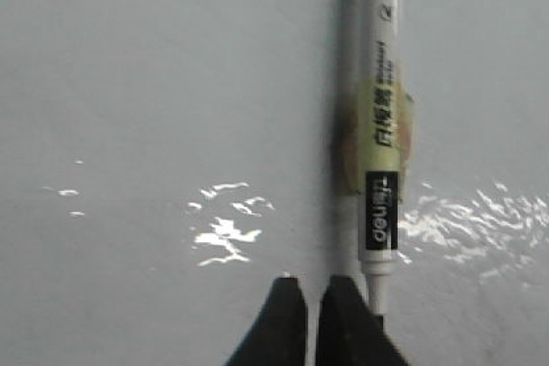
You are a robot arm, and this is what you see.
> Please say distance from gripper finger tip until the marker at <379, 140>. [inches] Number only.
4.7
